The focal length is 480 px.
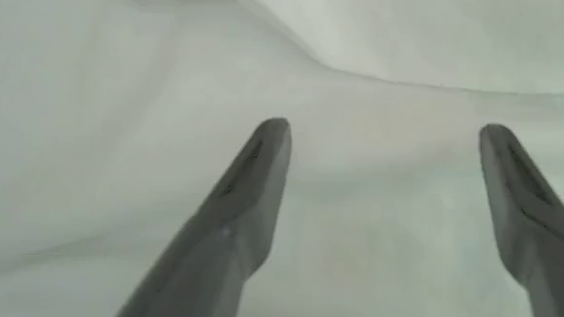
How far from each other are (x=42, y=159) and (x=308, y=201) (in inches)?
2.82

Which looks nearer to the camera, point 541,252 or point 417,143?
point 541,252

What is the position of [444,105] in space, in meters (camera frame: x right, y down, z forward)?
(0.042, -0.013, 0.118)

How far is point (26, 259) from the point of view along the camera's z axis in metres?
0.14

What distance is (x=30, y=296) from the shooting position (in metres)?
0.14

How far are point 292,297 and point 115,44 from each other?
0.08 meters

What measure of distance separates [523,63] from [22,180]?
134 millimetres

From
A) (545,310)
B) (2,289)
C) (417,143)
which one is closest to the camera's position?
(545,310)

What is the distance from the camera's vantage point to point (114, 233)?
0.13 m

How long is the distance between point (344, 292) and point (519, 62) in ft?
0.24

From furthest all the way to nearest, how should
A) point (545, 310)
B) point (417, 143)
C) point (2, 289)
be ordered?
point (2, 289) → point (417, 143) → point (545, 310)

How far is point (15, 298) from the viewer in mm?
142

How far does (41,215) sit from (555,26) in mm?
139

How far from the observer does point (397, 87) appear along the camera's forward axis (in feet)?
0.40

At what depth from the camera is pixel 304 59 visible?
12.5cm

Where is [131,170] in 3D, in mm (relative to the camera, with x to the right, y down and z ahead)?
(-37, 2, 130)

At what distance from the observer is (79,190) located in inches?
5.26

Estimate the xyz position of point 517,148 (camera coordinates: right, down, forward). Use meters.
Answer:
(0.044, -0.001, 0.085)

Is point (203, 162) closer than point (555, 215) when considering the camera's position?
No

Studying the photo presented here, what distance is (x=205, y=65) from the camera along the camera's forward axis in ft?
0.42

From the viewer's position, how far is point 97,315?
5.44 inches

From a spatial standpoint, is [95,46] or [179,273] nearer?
[179,273]

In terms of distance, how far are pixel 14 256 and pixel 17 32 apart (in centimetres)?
6.1
